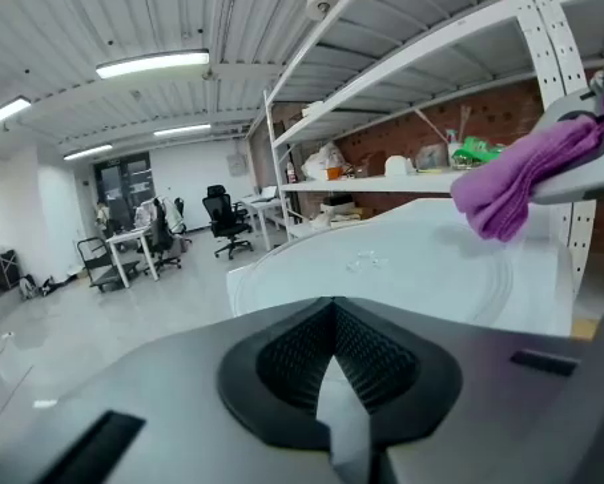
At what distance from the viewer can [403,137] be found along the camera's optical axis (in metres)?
1.175

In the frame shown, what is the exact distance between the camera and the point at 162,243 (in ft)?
9.739

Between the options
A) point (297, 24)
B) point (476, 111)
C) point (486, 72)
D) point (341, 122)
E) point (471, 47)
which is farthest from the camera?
point (297, 24)

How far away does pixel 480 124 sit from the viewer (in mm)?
685

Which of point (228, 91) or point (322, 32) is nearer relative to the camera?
point (322, 32)

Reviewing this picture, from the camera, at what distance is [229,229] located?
10.870ft

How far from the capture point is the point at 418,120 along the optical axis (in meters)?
1.015

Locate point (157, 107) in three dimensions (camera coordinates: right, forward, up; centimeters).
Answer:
(-283.7, 288.3, 236.0)

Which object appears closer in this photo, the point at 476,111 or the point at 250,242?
the point at 476,111

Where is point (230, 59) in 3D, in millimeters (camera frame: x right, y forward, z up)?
(-1093, 2029, 2442)

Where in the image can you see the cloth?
[522, 181]

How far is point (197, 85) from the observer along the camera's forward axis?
8.428 feet

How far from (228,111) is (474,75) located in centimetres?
487.1

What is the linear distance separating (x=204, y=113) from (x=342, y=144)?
3814mm

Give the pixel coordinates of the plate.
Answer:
(410, 259)

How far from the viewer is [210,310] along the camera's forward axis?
6.610ft

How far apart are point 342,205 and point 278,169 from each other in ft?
2.351

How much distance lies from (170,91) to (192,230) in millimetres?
3600

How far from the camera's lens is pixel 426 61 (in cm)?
43.5
